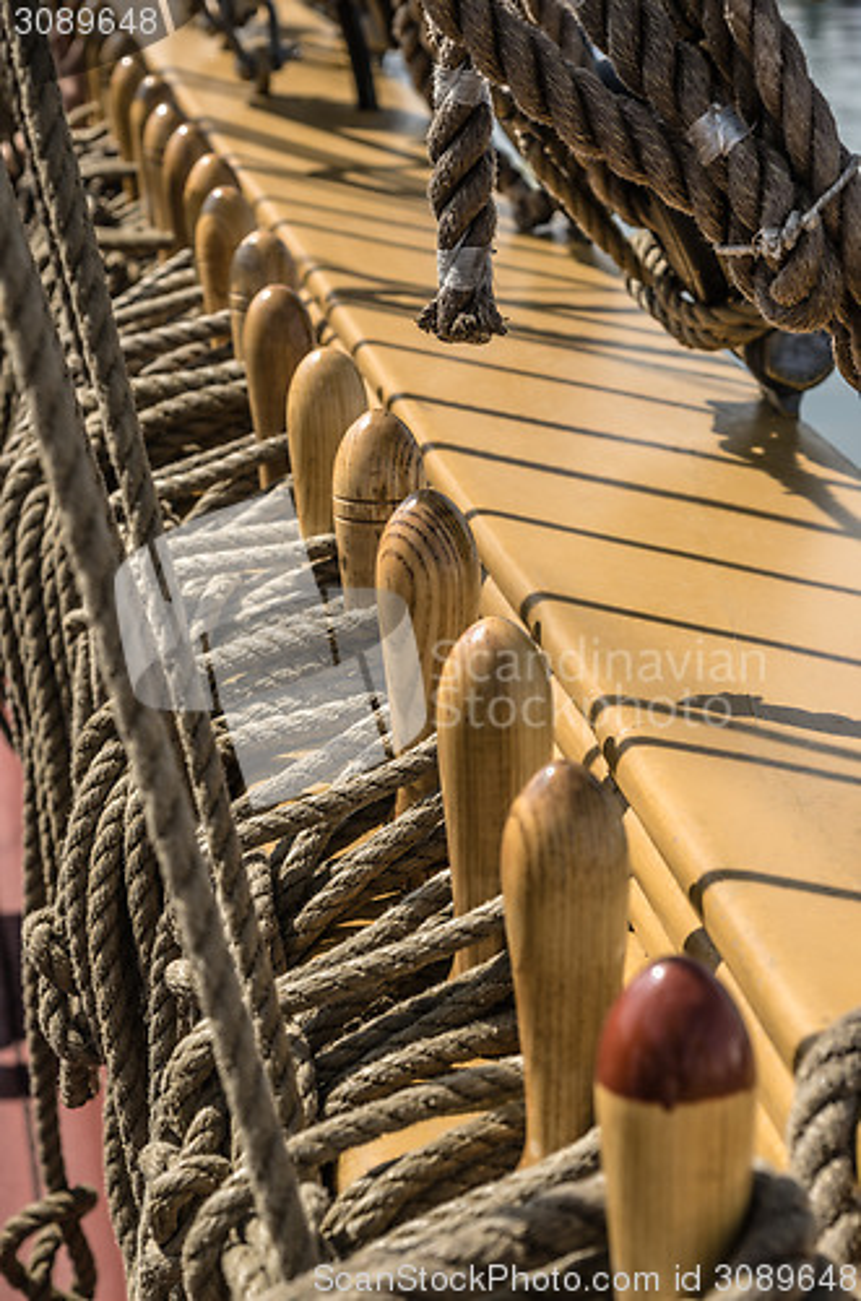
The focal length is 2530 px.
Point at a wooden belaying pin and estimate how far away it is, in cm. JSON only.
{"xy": [565, 943], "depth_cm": 103.4}
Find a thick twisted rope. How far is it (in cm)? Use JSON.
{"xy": [461, 204], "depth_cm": 135.7}
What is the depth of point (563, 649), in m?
1.38
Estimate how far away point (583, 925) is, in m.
1.03
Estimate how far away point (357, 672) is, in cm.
143.4
